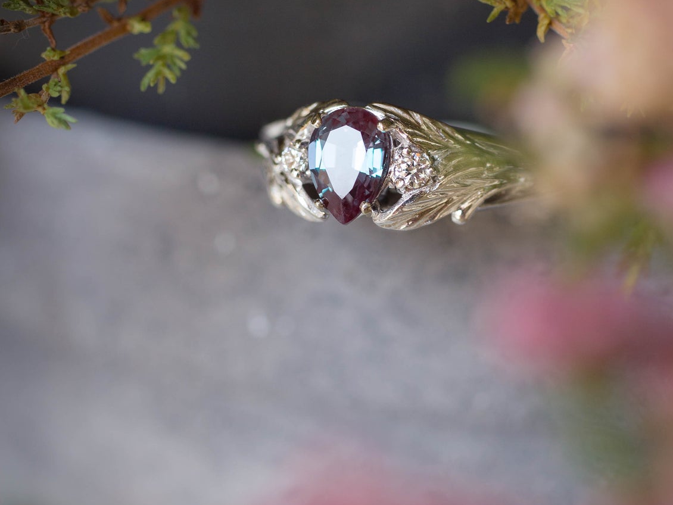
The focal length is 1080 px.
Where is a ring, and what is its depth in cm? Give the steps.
Position in the image: (385, 166)
Endpoints: (258, 152), (529, 178)
Span in the image = sqrt((529 - 258)^2 + (178 - 152)^2) = 272 px
Physical span: about 1.8 cm
Distance = focal length * physical span / span in the image = 1080 * 1.8 / 272 = 7.1 cm
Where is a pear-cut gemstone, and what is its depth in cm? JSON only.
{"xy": [349, 161], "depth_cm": 7.0}
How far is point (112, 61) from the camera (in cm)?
10.0
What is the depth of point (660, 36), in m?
0.07
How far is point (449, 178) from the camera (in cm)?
7.5
